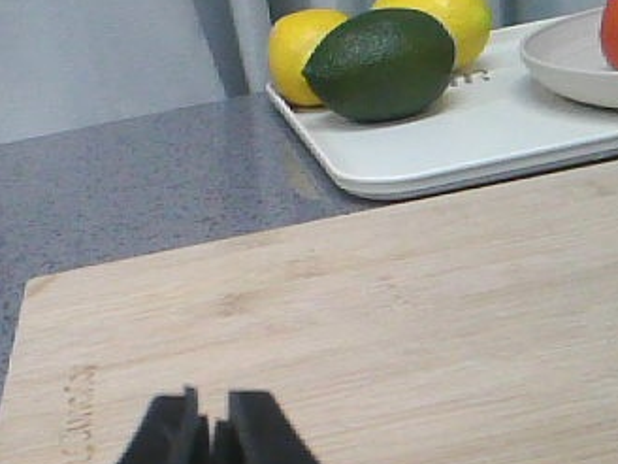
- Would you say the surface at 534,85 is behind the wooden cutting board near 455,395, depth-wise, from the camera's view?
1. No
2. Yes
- 2
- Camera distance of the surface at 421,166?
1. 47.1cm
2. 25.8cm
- 1
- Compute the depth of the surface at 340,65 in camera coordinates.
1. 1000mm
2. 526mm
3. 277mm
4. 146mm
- 2
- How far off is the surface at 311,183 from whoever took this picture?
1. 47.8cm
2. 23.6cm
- 1
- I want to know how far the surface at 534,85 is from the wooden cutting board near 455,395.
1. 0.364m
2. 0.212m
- 1
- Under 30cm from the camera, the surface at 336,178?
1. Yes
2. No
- 2
